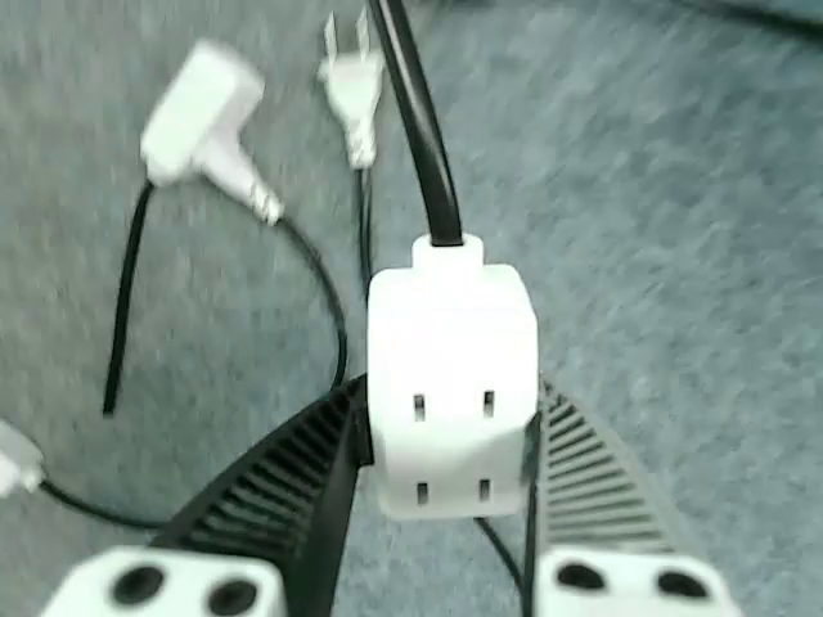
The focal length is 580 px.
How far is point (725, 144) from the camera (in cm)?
20.5
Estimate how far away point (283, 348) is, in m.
0.27
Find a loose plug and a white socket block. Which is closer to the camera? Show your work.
Loose plug: pixel (350, 95), depth ≈ 22.1 cm
White socket block: pixel (450, 341), depth ≈ 10.6 cm
Depths: 10.6 < 22.1
Answer: white socket block
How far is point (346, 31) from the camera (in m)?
0.23
